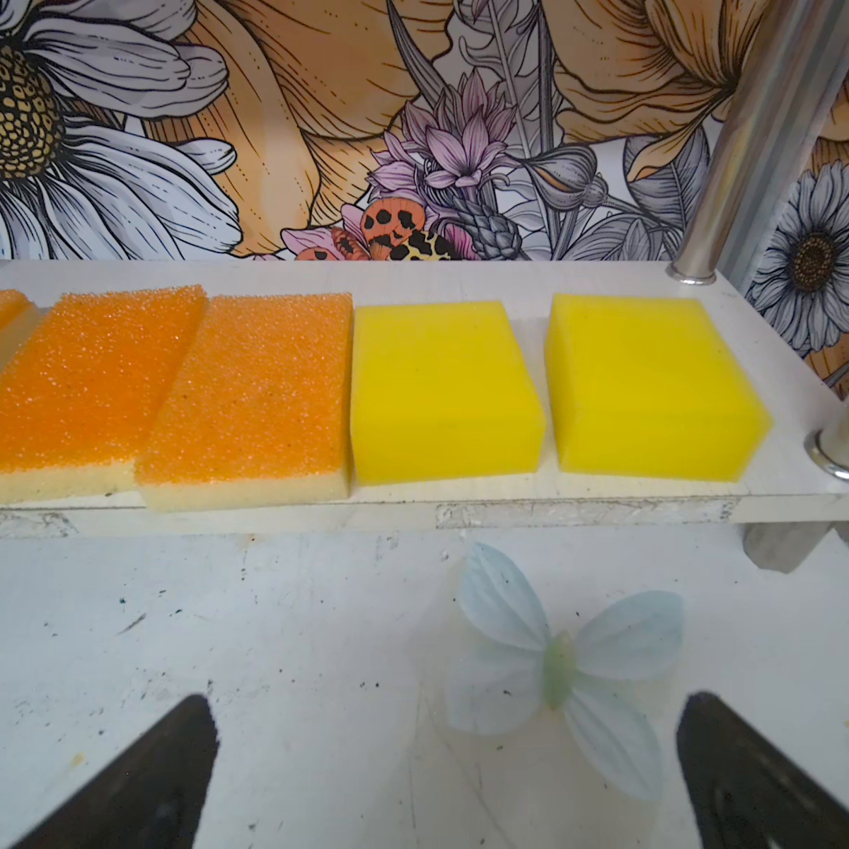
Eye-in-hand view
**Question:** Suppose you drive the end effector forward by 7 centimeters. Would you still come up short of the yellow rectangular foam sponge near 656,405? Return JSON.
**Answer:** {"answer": true}

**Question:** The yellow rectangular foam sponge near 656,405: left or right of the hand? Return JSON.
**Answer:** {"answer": "right"}

